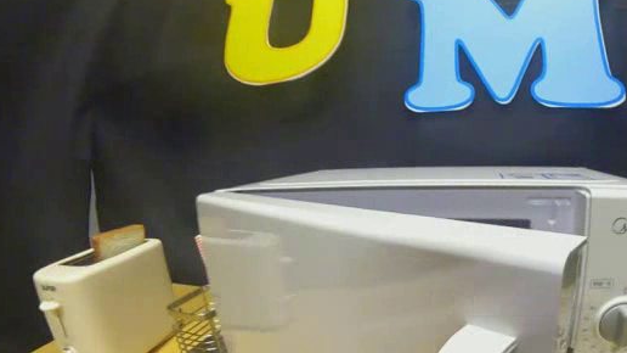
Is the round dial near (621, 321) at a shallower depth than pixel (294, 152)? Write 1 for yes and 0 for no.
1
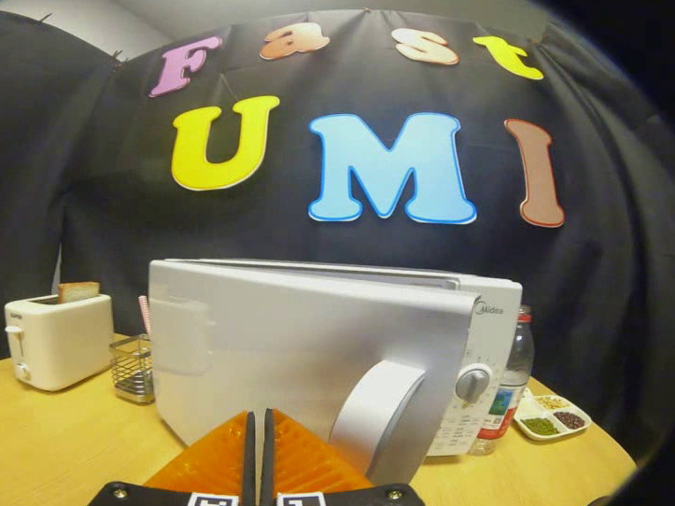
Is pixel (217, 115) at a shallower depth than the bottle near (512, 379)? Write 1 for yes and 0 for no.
0
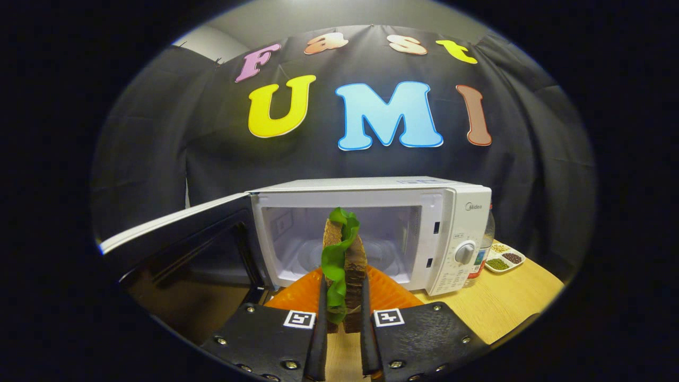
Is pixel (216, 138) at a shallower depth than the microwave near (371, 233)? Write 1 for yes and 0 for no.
0
